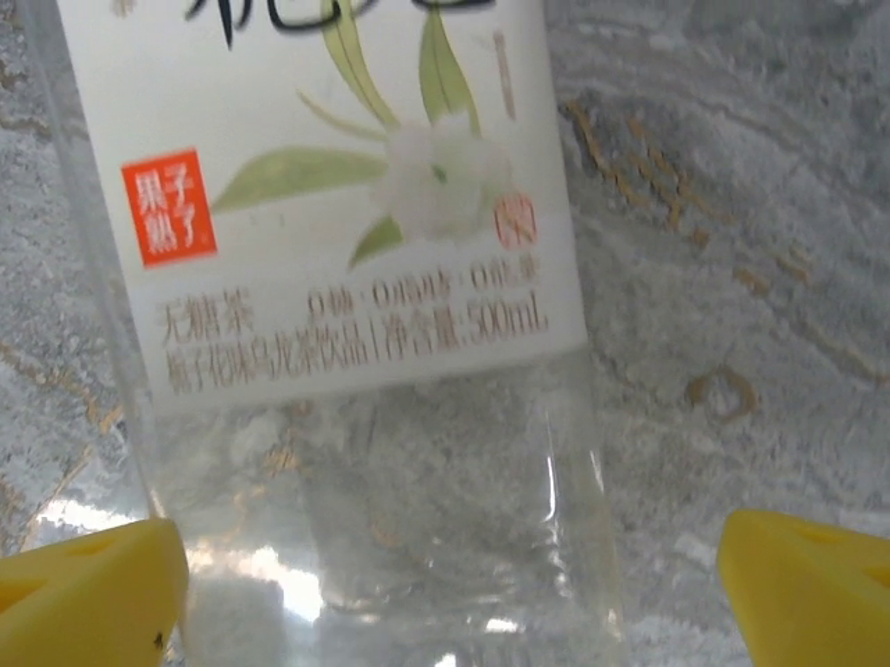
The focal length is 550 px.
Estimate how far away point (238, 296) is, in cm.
6.7
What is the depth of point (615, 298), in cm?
11.5
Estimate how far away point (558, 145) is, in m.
0.069
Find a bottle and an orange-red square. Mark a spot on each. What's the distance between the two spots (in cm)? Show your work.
Bottle: pixel (320, 200), depth ≈ 6.5 cm
Orange-red square: pixel (164, 186), depth ≈ 6.6 cm
Offset across the image ≈ 2.0 cm
Depth offset = 6.6 − 6.5 = 0.1 cm
Distance = √(offset across the image² + depth offset²) = √(2.0² + 0.1²) = 2.0 cm
